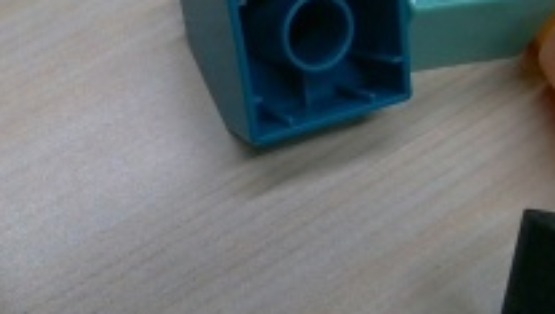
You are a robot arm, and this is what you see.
From the camera, how far is the point at x=529, y=175? Use cm.

11.9 cm or so.

distance from camera to the point at x=14, y=25? Use cm.

About 11.9 cm from the camera.

From this vantage point, how far off is the point at x=384, y=293? Use cm.

10.2 cm, roughly.

I need to know which of the point at x=197, y=304 and the point at x=449, y=175 is farther from the camera.

It's the point at x=449, y=175.

What is the distance between the camera and the point at x=336, y=79? Use cm.

It's about 11.8 cm away.

please estimate depth for the point at x=400, y=269
Use cm.

Somewhere near 10.5 cm.

